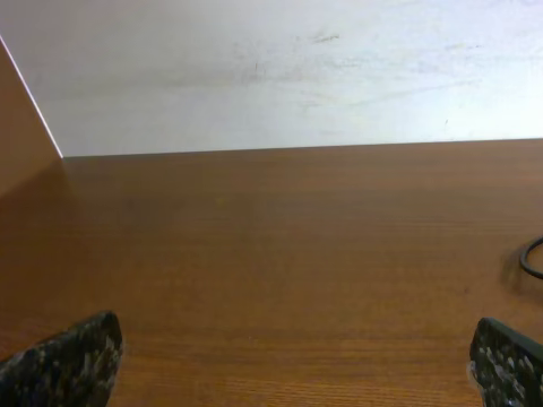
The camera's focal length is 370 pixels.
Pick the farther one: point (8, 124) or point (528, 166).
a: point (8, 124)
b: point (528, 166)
a
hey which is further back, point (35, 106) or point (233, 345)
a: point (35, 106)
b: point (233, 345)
a
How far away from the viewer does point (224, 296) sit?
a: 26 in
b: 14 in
b
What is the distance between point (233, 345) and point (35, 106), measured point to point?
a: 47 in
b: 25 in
b
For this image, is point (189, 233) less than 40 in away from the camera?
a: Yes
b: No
a
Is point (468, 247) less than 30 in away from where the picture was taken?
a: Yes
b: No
a
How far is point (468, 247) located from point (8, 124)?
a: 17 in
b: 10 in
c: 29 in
c
